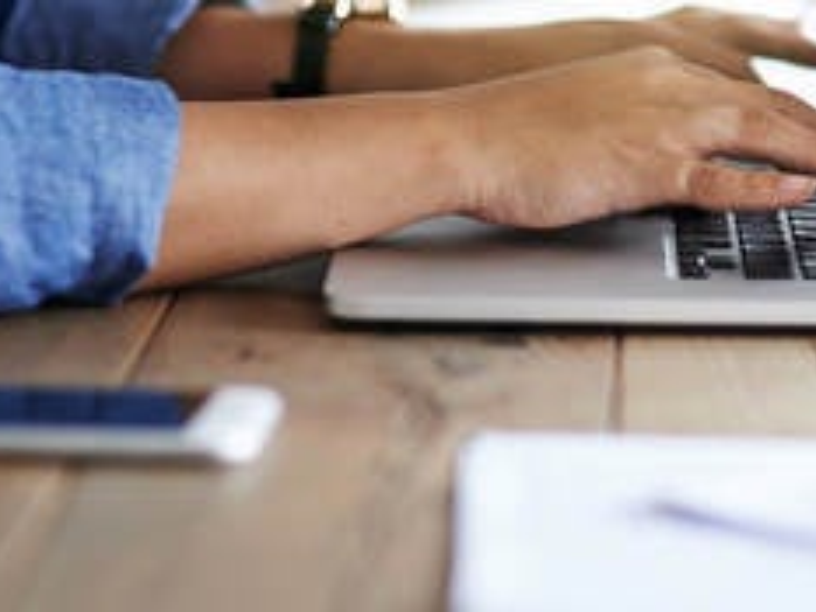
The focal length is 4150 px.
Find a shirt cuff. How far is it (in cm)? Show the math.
Position in the image: (54, 183)
Edges: (43, 302), (61, 75)
Size in pixels = √((61 - 43)² + (302 - 75)²) = 228 px
Actual size ≈ 8.6 cm
Depth = focal length · actual size / size in pixels = 4150 · 8.6 / 228 = 156.5 cm
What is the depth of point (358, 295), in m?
1.577
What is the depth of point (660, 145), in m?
1.650
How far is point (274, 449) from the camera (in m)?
1.430
